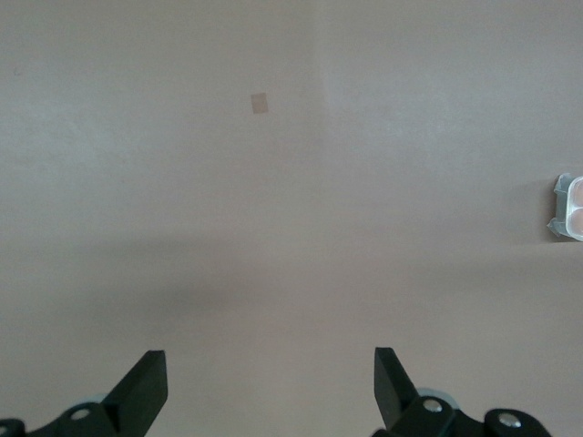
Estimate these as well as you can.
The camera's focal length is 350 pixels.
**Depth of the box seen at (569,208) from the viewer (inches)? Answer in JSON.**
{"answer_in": 21.7}

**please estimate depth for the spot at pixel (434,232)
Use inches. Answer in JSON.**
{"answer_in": 22.9}

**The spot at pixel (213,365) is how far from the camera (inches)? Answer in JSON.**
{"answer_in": 24.1}

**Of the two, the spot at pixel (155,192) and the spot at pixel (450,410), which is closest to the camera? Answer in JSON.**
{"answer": "spot at pixel (450,410)"}

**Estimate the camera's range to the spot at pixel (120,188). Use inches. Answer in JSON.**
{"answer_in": 22.2}

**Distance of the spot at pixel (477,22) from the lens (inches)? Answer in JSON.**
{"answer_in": 21.0}

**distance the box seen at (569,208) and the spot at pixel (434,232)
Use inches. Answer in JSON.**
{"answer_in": 8.2}

